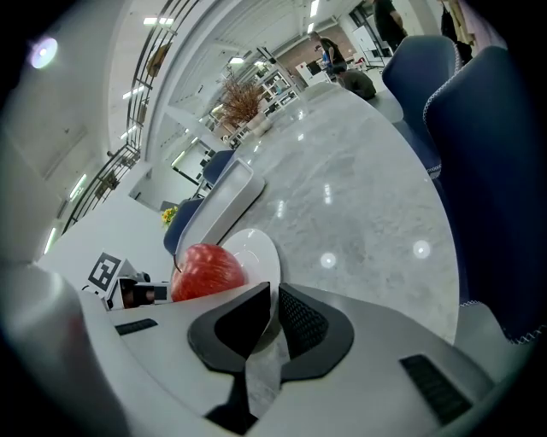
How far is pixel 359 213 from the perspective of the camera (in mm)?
101

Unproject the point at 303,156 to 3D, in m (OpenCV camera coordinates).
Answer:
(0.050, -0.109, 0.203)

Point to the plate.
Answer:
(255, 250)

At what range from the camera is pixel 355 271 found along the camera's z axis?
83 mm

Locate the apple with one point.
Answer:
(205, 271)

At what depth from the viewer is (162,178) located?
390.6 centimetres

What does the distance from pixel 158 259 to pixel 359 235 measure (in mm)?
2870

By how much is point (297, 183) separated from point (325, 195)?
0.177ft

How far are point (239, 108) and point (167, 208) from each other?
4.226ft

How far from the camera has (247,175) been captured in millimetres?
291

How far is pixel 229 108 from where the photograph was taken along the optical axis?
393mm

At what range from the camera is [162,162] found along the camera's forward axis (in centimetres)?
393.6

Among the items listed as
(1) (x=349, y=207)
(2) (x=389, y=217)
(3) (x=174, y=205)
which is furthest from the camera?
(3) (x=174, y=205)

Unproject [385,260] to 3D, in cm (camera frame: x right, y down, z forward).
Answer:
(7.8, 2.8, 7.3)

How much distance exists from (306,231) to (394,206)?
3.30 inches

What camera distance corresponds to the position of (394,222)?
7.8 cm

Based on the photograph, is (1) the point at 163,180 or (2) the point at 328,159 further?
(1) the point at 163,180

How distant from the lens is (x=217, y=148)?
255.5 centimetres

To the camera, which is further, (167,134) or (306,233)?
(167,134)
